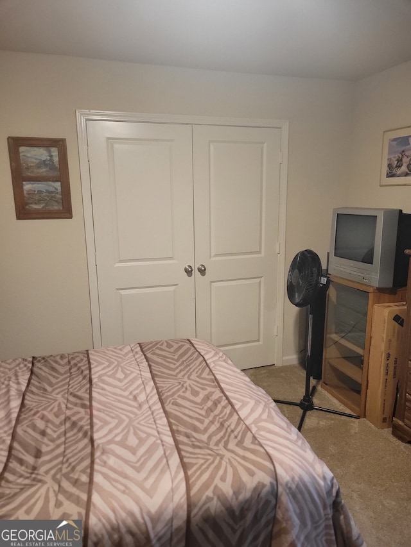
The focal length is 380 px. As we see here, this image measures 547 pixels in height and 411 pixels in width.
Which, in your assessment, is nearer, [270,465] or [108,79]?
[270,465]

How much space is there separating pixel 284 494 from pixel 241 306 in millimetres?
2178

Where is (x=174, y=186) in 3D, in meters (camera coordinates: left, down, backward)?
(0.24, -0.68, -2.98)

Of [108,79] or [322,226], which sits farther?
[322,226]

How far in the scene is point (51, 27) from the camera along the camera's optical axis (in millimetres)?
2115

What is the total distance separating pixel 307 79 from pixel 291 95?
0.19 metres

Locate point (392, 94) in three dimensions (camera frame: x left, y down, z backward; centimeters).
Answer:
(-143, -137, -291)

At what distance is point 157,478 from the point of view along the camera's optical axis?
1.20 m

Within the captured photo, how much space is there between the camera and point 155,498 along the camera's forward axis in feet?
3.74

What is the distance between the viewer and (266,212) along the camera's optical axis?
325 cm

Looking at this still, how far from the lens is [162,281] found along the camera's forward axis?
10.1 feet

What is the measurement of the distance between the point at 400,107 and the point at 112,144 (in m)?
2.17

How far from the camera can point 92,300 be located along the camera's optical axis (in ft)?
9.65

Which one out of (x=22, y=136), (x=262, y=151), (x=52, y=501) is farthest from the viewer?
(x=262, y=151)

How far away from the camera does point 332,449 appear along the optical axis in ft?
7.79

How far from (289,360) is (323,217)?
1360 millimetres

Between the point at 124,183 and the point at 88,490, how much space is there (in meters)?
2.18

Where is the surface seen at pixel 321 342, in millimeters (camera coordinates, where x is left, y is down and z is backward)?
(-1000, 593, -3289)

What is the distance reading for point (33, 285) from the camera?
110 inches

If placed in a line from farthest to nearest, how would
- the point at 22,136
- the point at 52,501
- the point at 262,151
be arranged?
the point at 262,151
the point at 22,136
the point at 52,501

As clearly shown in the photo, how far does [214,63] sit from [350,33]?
941 mm

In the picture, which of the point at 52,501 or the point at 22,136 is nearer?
the point at 52,501

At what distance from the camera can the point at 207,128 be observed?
298cm
